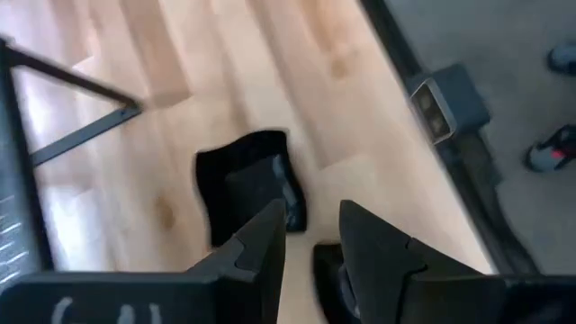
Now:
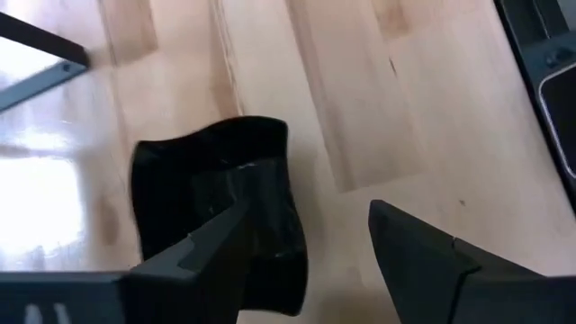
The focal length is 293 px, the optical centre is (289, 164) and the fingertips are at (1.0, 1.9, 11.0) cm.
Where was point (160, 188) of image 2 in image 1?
[211, 182]
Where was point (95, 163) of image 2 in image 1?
[152, 174]
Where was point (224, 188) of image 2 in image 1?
[250, 178]
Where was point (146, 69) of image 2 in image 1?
[185, 109]
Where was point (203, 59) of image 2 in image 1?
[225, 99]
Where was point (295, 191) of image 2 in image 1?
[295, 173]
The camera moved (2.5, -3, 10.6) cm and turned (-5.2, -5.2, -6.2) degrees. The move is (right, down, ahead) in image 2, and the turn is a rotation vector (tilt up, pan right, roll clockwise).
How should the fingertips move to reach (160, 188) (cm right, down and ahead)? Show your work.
In image 1: (211, 182)
Lens distortion: small
Without the rotation = (211, 182) rotated by (5.2, 5.2, 6.2) degrees = (239, 148)
Parallax in x = 239 - 160 = 79 px
Pixels from centre = 239 - 289 = -50 px
Depth = (focal length * move right - pixels from centre * move ahead) / parallax = (293 * 2.5 - (-50) * 10.6) / 79 = (732.5 - (-530)) / 79 = 1262.5 / 79 = 16.0 cm
Right of the camera = (x - centre x) * depth / focal length = (160 - 289) * 16.0 / 293 = -7.0 cm
Down from the camera = (y - centre y) * depth / focal length = (188 - 164) * 16.0 / 293 = 1.3 cm
Offset = (right, down, depth) - fingertips = (-7.0, 1.3, 16.0) - (1.0, 1.9, 11.0) = (-8.0, -0.6, 5.0) cm
Would closing now pinch that exact spot? no
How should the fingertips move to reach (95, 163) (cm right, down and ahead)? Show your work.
In image 1: (152, 174)
Lens distortion: small
Without the rotation = (152, 174) rotated by (5.2, 5.2, 6.2) degrees = (184, 135)
Parallax in x = 184 - 95 = 89 px
Pixels from centre = 184 - 289 = -105 px
Depth = (focal length * move right - pixels from centre * move ahead) / parallax = (293 * 2.5 - (-105) * 10.6) / 89 = (732.5 - (-1113)) / 89 = 1845.5 / 89 = 20.7 cm
Right of the camera: about -13.9 cm
Down from the camera: about -0.1 cm
Offset = (right, down, depth) - fingertips = (-13.9, -0.1, 20.7) - (1.0, 1.9, 11.0) = (-14.9, -2.0, 9.7) cm
Would closing now pinch that exact spot? no
